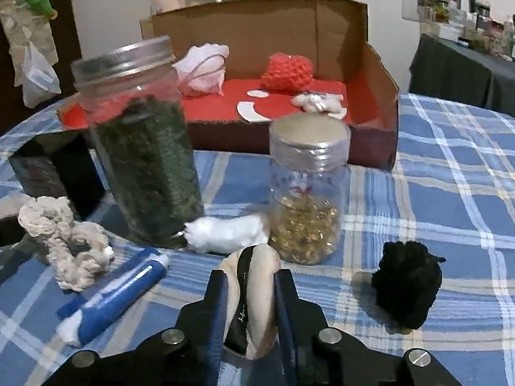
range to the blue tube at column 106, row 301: 14.2 centimeters
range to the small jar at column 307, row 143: 12.8 centimeters
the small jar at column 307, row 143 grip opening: 3.9 centimeters
